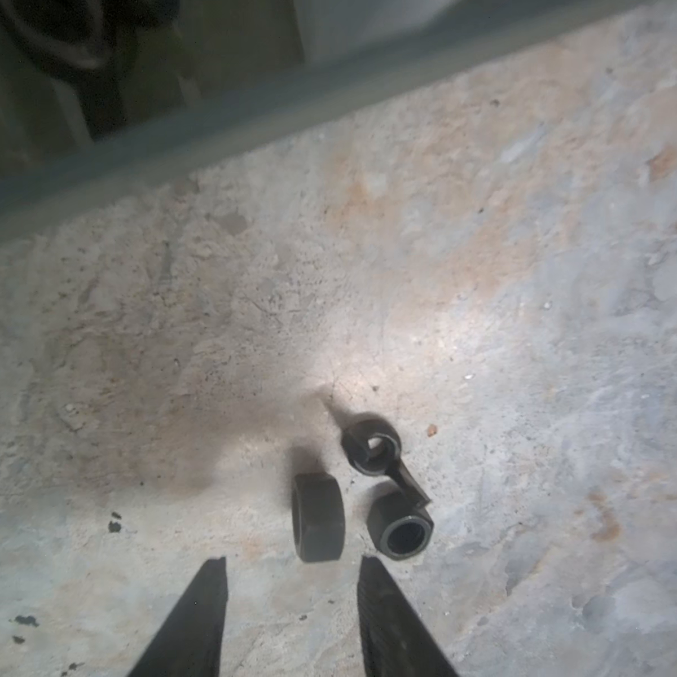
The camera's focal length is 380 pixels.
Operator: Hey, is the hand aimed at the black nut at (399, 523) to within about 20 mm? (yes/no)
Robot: No
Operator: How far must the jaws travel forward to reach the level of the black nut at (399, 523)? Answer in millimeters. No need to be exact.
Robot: Roughly 20 mm
